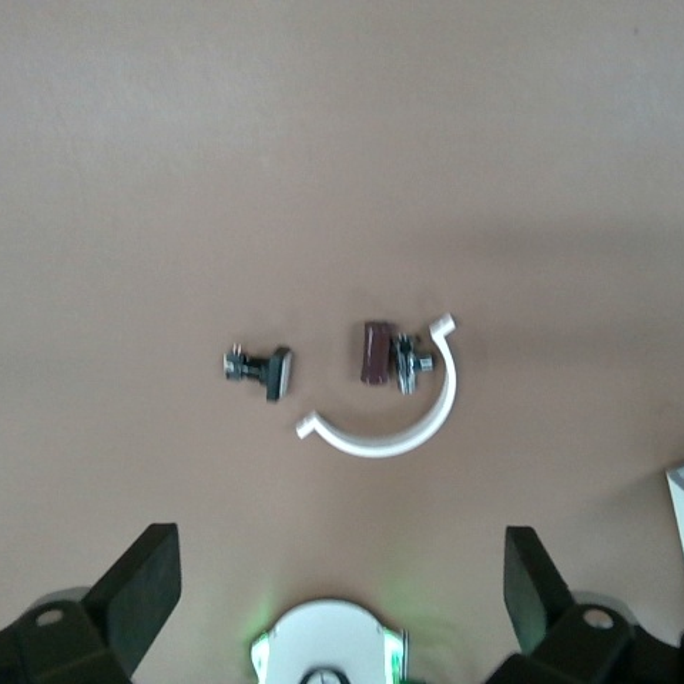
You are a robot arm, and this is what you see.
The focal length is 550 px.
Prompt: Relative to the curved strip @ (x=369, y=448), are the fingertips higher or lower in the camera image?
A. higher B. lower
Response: B. lower

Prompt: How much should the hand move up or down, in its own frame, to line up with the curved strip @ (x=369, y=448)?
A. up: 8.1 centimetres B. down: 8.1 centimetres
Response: B. down: 8.1 centimetres

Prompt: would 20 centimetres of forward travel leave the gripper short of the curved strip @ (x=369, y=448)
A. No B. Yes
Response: B. Yes

